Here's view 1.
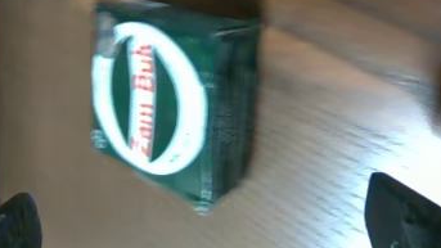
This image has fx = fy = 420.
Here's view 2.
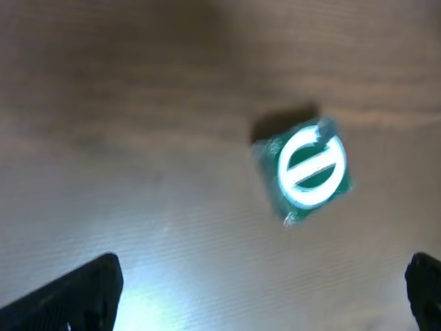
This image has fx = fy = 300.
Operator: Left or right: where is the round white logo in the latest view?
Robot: Right.
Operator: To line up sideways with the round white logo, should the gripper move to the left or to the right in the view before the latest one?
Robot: Left.
